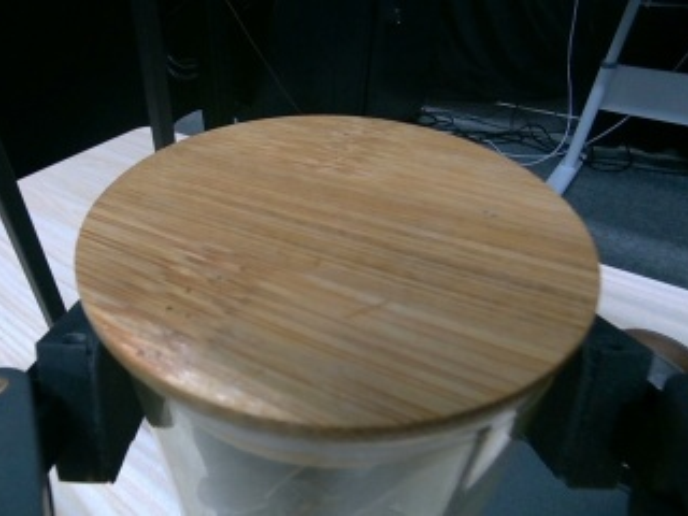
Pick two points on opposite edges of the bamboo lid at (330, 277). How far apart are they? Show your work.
True size ≈ 7.4 cm
Edge pixels: (78, 277), (596, 277)
Apparent size = 596 - 78 = 518 px
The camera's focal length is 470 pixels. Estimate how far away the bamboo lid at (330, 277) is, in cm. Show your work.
Depth = focal length × true size / apparent size = 470 × 7.4 / 518 = 6.7 cm
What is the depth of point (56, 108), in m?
1.143
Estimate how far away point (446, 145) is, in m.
0.095
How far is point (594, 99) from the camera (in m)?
1.564
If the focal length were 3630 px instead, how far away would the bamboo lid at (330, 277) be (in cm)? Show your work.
Depth = focal length × true size / apparent size = 3630 × 7.4 / 518 = 51.9 cm
